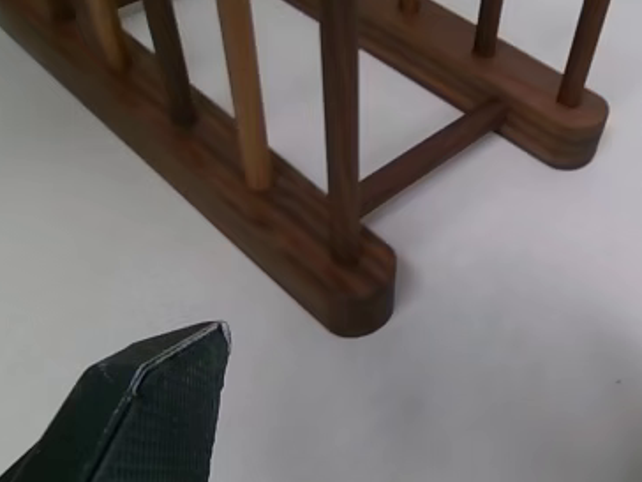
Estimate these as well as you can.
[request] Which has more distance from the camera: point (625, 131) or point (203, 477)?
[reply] point (625, 131)
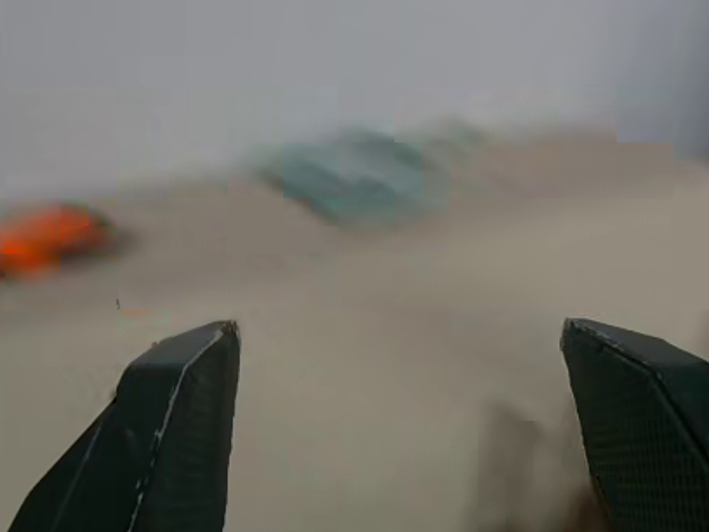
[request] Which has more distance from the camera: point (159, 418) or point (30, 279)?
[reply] point (30, 279)
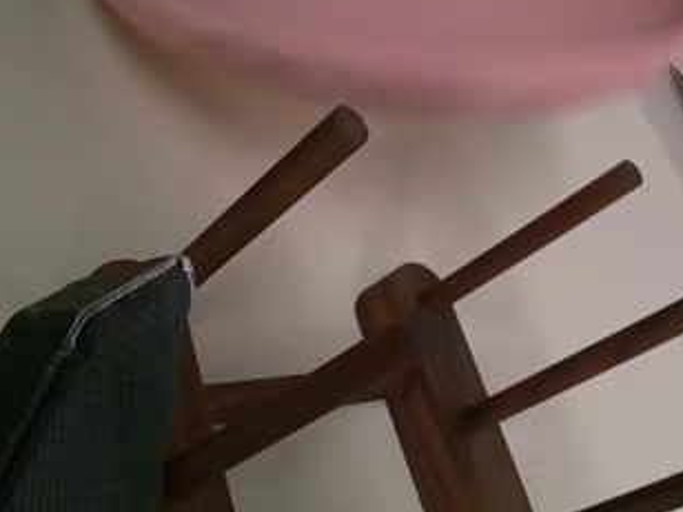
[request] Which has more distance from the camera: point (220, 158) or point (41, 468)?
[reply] point (220, 158)
